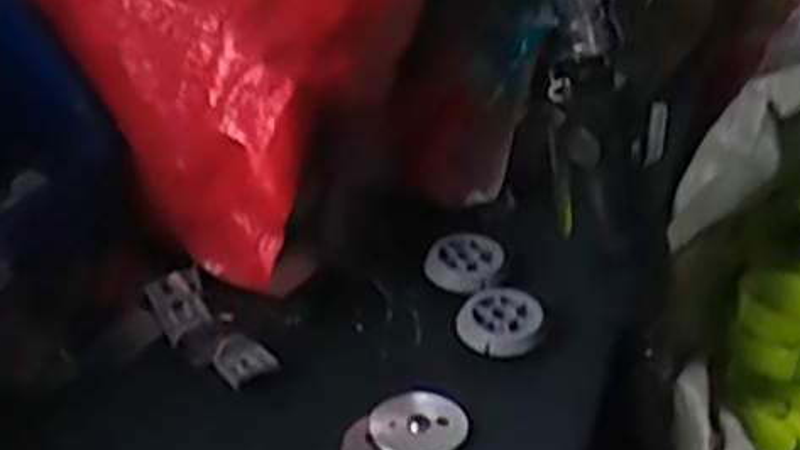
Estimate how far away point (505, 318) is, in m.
0.519
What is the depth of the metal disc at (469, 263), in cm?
56.6
